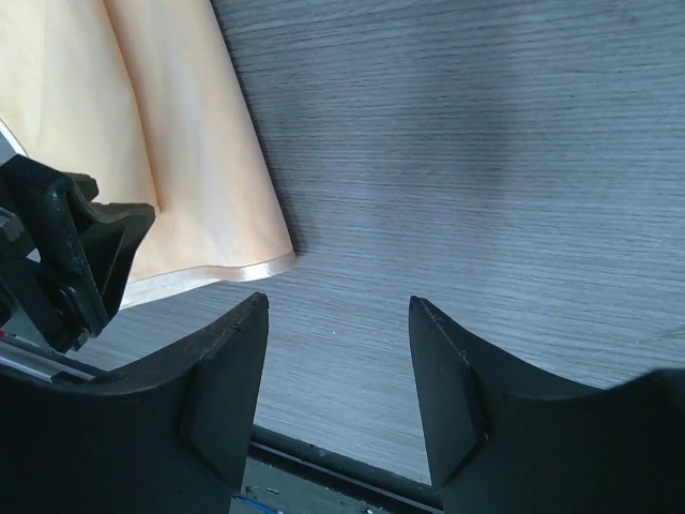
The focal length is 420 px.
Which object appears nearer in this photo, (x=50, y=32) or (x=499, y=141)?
(x=499, y=141)

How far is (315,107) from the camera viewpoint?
0.21 meters

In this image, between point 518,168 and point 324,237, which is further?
point 324,237

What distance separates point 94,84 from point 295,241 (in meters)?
0.17

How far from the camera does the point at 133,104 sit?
0.856 feet

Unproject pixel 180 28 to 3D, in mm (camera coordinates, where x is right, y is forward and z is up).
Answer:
(-89, 226, 124)

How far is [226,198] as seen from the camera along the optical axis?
239 millimetres

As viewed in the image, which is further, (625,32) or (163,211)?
(163,211)

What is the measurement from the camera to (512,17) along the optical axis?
0.16 metres

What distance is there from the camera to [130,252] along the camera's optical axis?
0.24 meters

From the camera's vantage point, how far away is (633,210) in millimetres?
171

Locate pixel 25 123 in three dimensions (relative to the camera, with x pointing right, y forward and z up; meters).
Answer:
(-0.246, 0.320, 0.103)

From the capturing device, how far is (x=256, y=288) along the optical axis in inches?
11.05

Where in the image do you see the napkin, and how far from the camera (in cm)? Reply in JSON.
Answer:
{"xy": [182, 139], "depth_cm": 25.5}

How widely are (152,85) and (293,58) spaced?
0.10 m

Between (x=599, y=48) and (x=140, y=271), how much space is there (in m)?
0.32

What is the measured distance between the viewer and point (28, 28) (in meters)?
0.28

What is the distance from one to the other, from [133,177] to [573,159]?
26.0cm
